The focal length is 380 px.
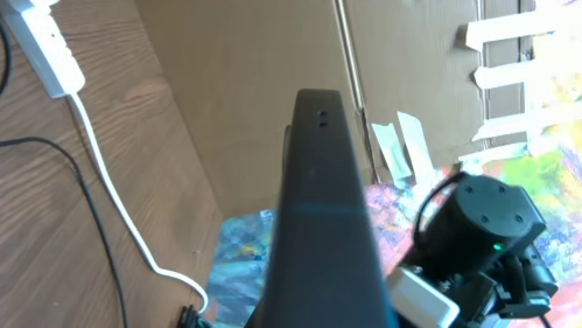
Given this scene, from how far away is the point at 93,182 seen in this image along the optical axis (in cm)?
52.7

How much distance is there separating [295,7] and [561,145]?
0.792 m

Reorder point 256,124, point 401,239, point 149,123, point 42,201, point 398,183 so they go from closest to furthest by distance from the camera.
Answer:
point 42,201 → point 149,123 → point 256,124 → point 398,183 → point 401,239

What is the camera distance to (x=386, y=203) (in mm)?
1091

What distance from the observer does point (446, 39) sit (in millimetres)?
898

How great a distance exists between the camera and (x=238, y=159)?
1008 millimetres

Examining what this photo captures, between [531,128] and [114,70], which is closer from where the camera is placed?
[114,70]

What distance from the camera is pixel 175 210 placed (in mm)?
768

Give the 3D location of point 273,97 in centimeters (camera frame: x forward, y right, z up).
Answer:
(94.3, -4.3, 16.3)

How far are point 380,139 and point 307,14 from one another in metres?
0.359

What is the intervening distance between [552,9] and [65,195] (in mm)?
1042

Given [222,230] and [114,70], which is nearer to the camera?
[114,70]

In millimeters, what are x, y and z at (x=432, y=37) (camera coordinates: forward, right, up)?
(897, 329, 293)

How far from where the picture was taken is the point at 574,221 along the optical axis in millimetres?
1123

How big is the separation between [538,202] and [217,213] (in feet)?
3.013

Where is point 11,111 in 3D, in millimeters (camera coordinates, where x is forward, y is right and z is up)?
(416, -311, 58)

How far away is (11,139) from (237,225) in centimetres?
74.8

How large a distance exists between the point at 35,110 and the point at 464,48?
2.869 ft

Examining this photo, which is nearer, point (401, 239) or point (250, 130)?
point (250, 130)

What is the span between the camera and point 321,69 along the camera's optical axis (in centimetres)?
92.0

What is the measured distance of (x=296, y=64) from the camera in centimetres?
91.4

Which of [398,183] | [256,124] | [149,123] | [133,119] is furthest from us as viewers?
[398,183]

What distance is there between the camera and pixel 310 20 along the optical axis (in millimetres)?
877
